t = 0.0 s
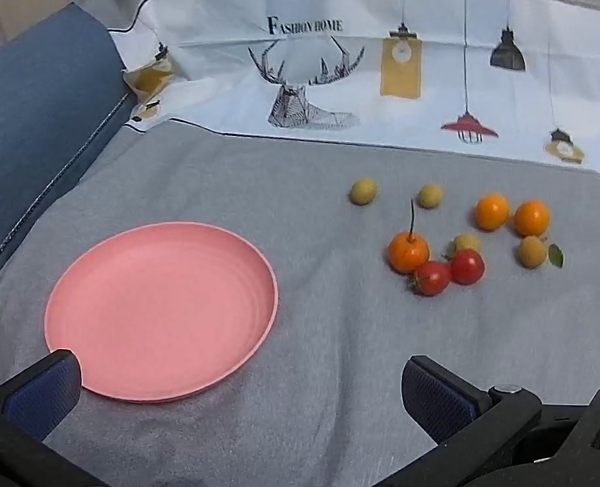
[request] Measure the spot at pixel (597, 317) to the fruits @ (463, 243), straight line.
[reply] 15.1 cm
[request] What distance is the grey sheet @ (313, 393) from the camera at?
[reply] 35.8 cm
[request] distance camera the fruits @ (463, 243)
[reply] 45.3 cm
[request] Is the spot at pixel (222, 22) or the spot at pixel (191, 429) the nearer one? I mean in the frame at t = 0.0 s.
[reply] the spot at pixel (191, 429)
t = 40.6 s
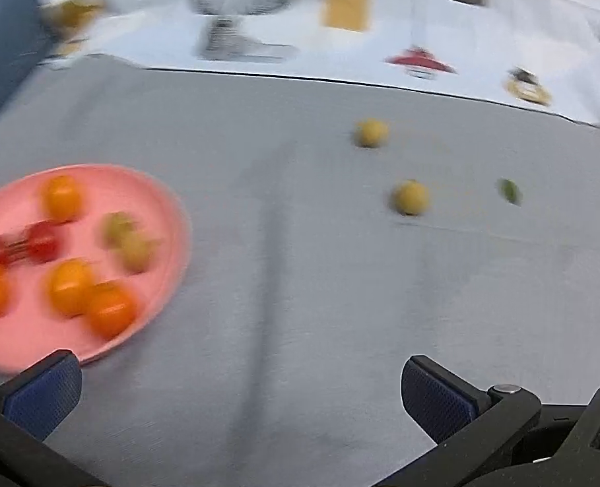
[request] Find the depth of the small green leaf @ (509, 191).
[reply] 42.5 cm
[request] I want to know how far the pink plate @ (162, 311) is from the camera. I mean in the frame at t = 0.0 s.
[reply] 41.3 cm
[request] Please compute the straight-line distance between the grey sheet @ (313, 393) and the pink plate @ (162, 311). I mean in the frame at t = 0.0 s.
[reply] 15.1 cm
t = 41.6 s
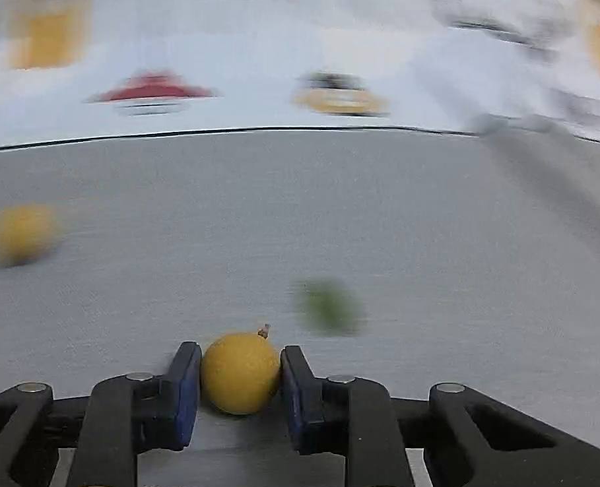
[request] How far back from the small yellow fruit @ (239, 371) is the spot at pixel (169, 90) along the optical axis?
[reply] 22.4 cm
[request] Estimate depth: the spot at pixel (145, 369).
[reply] 16.3 cm
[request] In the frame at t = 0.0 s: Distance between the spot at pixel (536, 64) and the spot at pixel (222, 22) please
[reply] 49.7 cm
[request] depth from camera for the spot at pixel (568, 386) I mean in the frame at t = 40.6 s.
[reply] 29.3 cm
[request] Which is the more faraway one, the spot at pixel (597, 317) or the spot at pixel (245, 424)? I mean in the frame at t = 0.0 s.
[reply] the spot at pixel (597, 317)
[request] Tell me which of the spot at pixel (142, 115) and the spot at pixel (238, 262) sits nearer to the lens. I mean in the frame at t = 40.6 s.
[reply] the spot at pixel (238, 262)
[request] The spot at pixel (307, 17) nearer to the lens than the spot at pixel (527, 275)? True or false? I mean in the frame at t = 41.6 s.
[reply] false
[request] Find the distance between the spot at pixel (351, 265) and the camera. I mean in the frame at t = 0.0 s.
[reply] 46.3 cm
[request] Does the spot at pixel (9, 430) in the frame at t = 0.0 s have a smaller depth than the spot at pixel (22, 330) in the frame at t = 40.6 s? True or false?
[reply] true
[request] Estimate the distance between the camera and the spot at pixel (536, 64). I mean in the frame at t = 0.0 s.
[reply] 66.9 cm
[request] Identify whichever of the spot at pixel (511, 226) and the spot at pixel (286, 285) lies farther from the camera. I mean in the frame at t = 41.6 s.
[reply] the spot at pixel (511, 226)
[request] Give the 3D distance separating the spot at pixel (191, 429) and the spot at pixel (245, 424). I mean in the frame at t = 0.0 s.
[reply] 3.9 cm
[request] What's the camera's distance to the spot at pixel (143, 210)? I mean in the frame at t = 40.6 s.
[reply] 37.5 cm
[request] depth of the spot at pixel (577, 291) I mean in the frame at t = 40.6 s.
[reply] 34.8 cm
